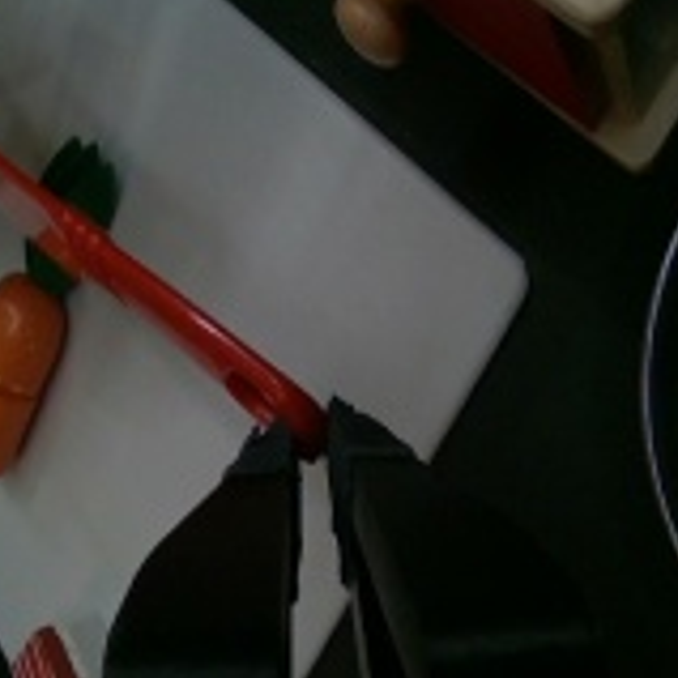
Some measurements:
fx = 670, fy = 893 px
distance point column 121, row 351 to the white mat at column 309, row 95: 120 mm
farther-by point column 364, row 351 vs point column 518, row 628: 170 mm
3D distance between point column 518, row 628 and point column 313, row 27: 219 mm
estimated depth of the white mat at column 309, row 95: 258 mm
distance from point column 364, row 351 to point column 275, row 27: 105 mm
